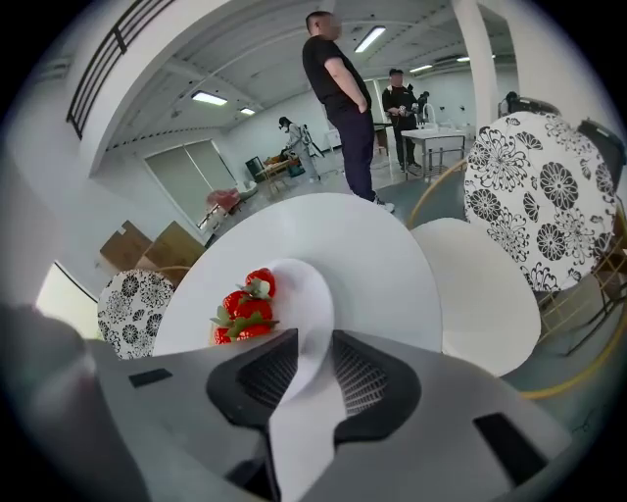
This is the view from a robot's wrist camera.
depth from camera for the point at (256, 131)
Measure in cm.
I'd estimate 407.9 centimeters.

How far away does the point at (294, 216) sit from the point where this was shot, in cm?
Maybe 28.5 centimeters.

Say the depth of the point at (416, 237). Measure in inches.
Its depth is about 13.5 inches.

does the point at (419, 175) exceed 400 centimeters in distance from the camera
no

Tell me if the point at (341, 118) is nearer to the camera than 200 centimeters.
yes

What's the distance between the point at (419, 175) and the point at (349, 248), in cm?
~210.3 centimeters

